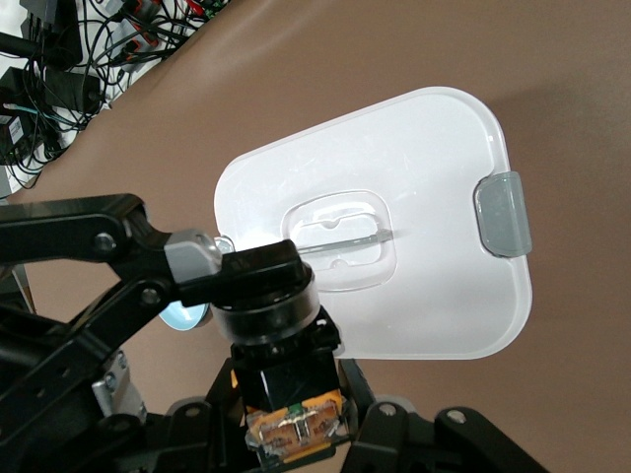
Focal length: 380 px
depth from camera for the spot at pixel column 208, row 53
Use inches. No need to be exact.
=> Close to 25 in.
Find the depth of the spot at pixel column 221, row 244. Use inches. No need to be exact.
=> 19 in from the camera.
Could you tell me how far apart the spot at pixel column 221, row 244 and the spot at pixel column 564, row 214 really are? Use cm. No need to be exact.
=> Roughly 39 cm in a straight line.
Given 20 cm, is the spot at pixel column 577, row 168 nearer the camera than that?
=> No
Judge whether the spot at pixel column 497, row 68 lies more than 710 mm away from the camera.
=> No
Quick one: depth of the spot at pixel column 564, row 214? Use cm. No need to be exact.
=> The spot at pixel column 564, row 214 sits about 40 cm away.
